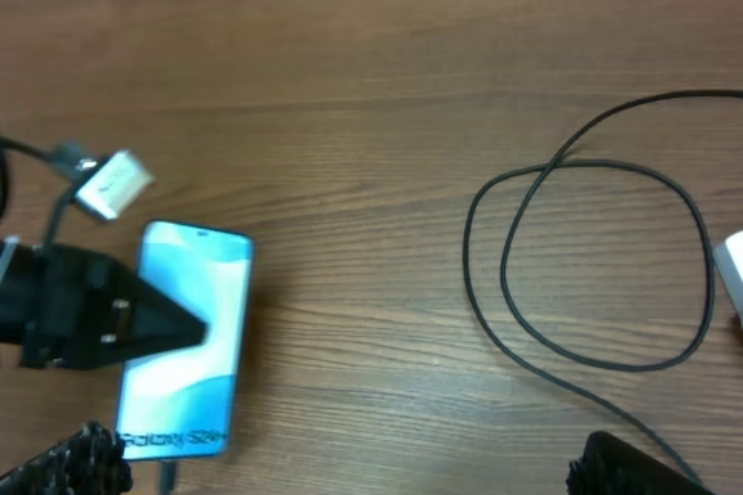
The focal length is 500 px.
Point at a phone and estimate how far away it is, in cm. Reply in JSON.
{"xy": [196, 259], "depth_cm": 34.0}
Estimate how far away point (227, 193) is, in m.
0.502
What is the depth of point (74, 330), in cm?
26.9
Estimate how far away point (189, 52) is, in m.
0.566
